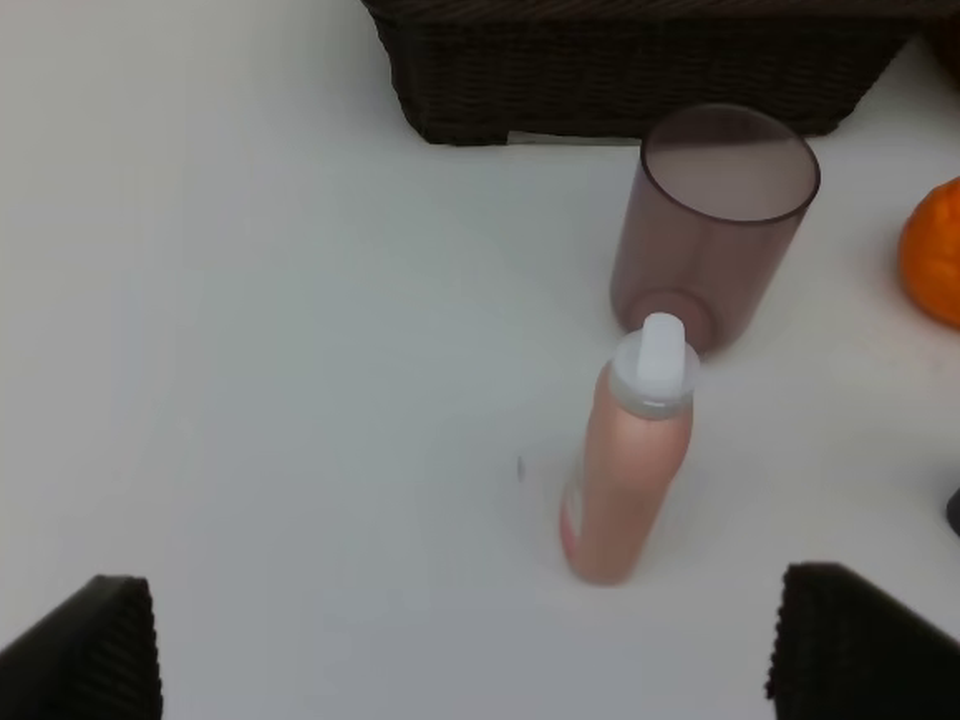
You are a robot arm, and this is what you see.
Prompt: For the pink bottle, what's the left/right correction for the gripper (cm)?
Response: right by 6.3

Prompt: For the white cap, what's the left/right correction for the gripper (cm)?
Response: right by 6.7

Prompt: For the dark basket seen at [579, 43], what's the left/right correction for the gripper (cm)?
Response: right by 6.5

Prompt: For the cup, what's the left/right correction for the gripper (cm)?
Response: right by 11.4

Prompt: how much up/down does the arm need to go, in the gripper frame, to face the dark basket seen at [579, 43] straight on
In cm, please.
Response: up by 2.5

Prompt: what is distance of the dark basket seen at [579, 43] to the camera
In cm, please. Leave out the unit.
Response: 47.2

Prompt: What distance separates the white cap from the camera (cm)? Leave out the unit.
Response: 32.0

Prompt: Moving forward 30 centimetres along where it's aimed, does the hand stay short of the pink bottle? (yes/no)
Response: No.

